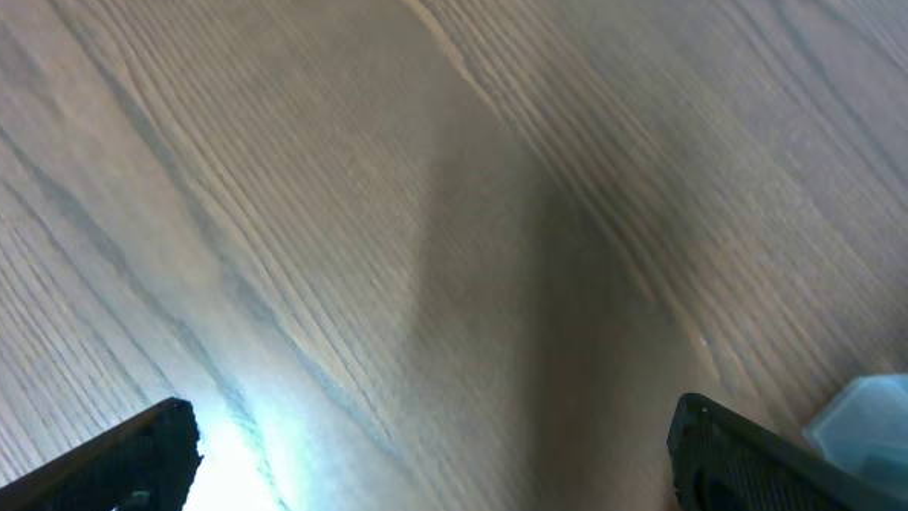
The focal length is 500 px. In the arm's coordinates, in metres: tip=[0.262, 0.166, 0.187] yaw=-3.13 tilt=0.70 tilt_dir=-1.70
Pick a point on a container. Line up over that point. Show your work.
Container: pixel (864, 419)
Spot straight below the gripper: (376, 386)
Error right in the image ≈ 0.311 m
Error up in the image ≈ -0.019 m
Image right, in the arm's axes = (cos(yaw), sin(yaw)) = (cos(-3.13), sin(-3.13)) = (-1.000, -0.012)
Image up, in the arm's axes = (-sin(yaw), cos(yaw)) = (0.012, -1.000)
Move = error right × image right + error up × image up = 0.311 × (-1.000, -0.012) + (-0.019) × (0.012, -1.000) = (-0.311, 0.015) m
Goal = tip + move = (0.262, 0.166) + (-0.311, 0.015) = (-0.049, 0.181) m
Distance to move = √((-0.311)² + 0.015²) = 0.311 m
Lined up before the move (within 0.02 m)? 0.311 ≥ 0.02, so no
